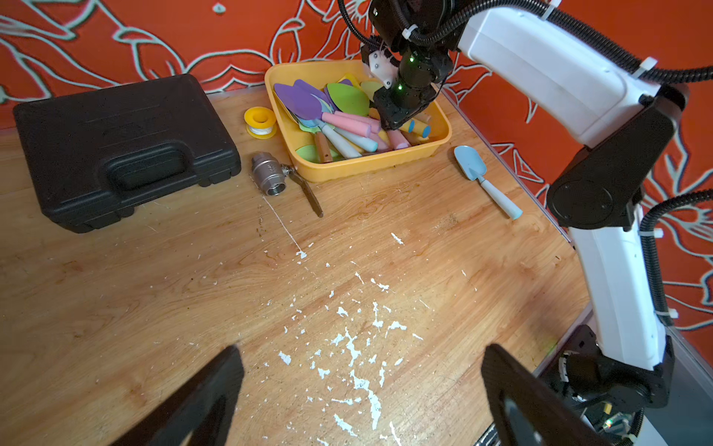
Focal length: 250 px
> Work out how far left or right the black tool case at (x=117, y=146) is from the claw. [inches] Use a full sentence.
Centering the tool tip on the black tool case calls for a sideways translation of 13.4 in to the left.
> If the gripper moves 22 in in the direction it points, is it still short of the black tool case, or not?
No
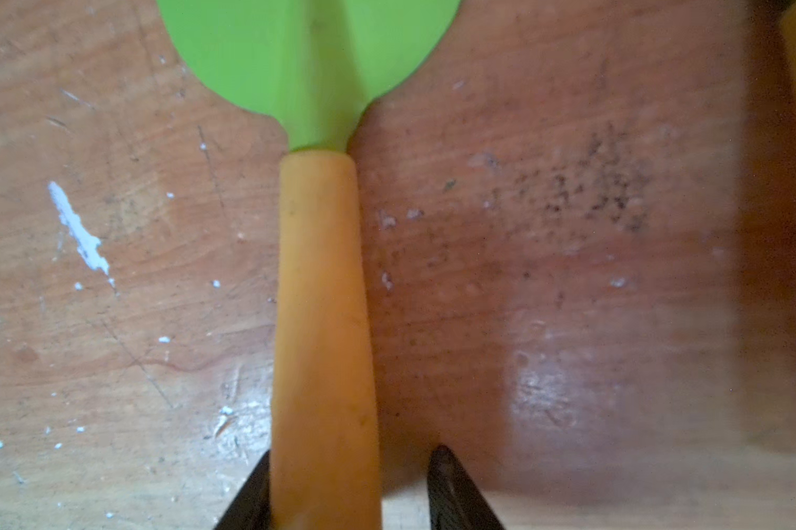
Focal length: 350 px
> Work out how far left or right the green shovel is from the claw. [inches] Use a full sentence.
Centering the tool tip on the green shovel calls for a sideways translation of 0.5 in to the left.
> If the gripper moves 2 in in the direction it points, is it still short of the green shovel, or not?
No
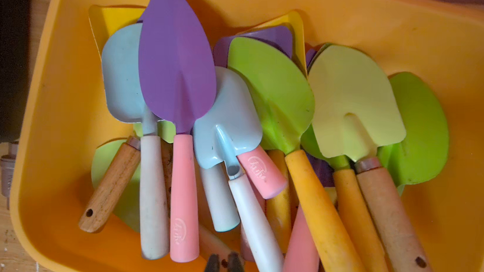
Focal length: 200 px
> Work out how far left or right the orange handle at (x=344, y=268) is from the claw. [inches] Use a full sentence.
Centering the tool tip on the orange handle at (x=344, y=268) calls for a sideways translation of 3.1 in to the right.
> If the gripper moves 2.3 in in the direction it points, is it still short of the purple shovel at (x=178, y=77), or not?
Yes
